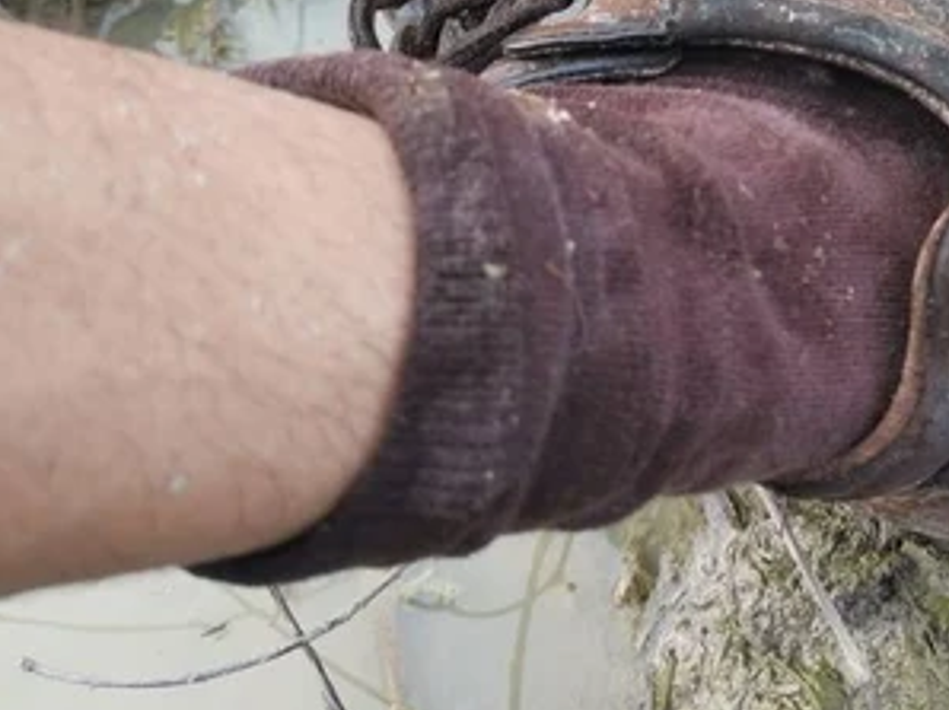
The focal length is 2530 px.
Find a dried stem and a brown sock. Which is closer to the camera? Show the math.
Dried stem: at (218, 670), depth ≈ 69.9 cm
Brown sock: at (625, 291), depth ≈ 50.2 cm
Comparison: 50.2 < 69.9
Answer: brown sock
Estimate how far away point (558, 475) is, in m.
0.491
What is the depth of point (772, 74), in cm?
58.9
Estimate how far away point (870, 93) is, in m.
0.586
